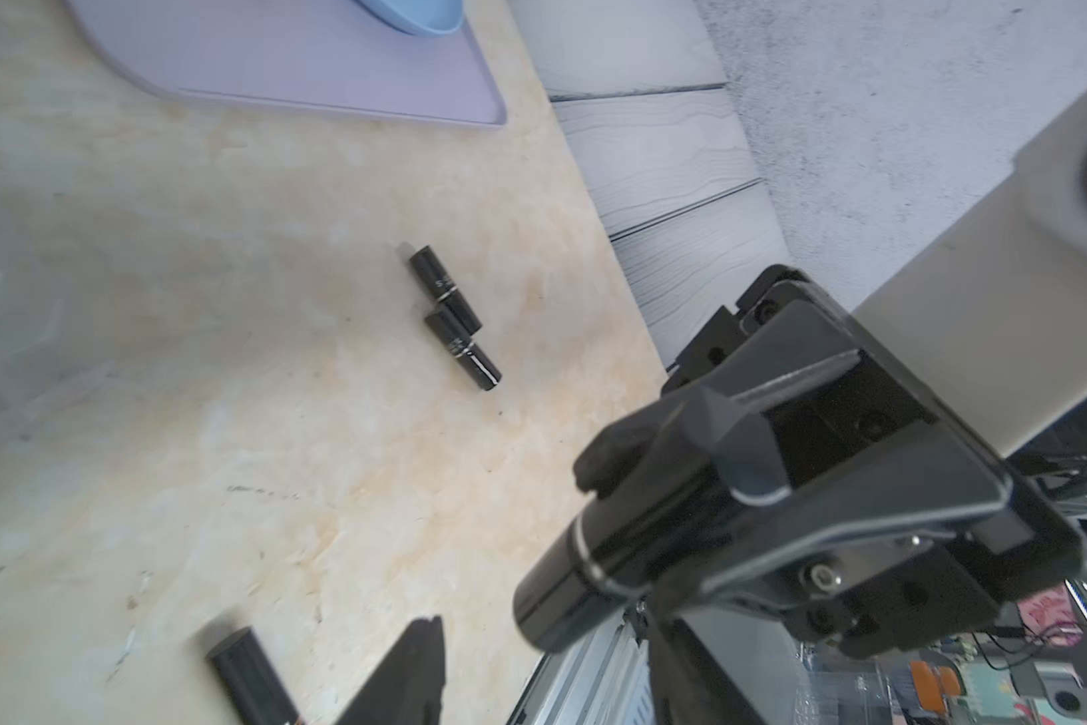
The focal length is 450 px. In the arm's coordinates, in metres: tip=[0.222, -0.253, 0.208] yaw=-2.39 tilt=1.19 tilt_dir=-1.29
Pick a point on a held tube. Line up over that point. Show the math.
Held tube: pixel (562, 585)
Spot straight below the gripper: (230, 637)
Gap right in the picture ~ 0.001 m
Gap up in the picture ~ 0.007 m
Picture right, in the arm's axes = (cos(yaw), sin(yaw)) = (cos(-2.39), sin(-2.39)) = (-0.731, -0.683)
Picture up, in the arm's axes = (-sin(yaw), cos(yaw)) = (0.683, -0.731)
Move = gap right * picture right + gap up * picture up = 0.001 * (-0.731, -0.683) + 0.007 * (0.683, -0.731) = (0.004, -0.006) m
Target = tip + move = (0.222, -0.253) + (0.004, -0.006) = (0.226, -0.259) m
Length of the move = sqrt(0.004**2 + (-0.006)**2) = 0.007 m
Lined up to begin with (within 0.02 m)? 0.007 < 0.02, so yes
